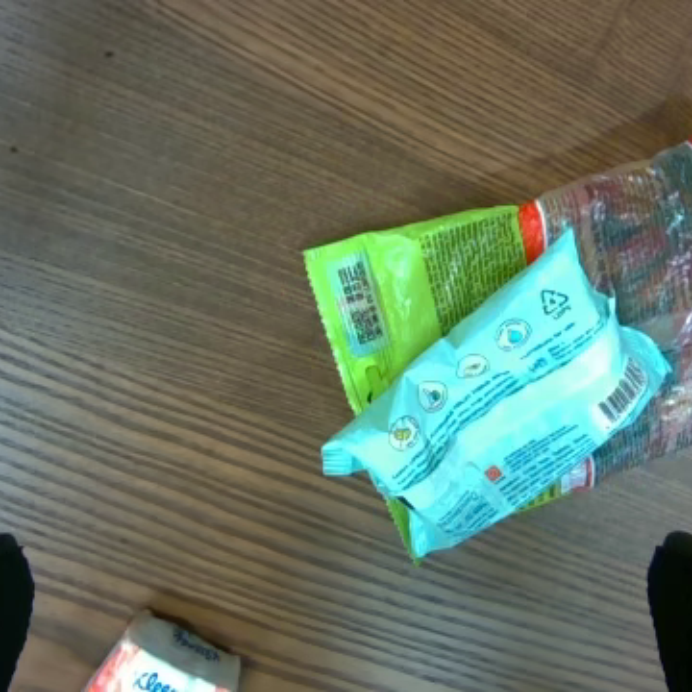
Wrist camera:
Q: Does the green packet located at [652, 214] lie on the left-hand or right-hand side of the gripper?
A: Right, judging by the image.
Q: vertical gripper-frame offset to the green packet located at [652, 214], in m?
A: 0.014 m up in the wrist view.
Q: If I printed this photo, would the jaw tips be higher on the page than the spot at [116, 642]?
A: Yes.
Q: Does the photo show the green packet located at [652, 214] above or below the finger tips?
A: The green packet located at [652, 214] appears above the finger tips in the photo.
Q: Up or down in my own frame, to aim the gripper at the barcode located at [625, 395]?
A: Shift down.
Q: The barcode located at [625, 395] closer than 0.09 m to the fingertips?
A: no
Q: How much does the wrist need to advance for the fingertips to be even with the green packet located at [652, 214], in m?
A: Around 0.162 m to go.
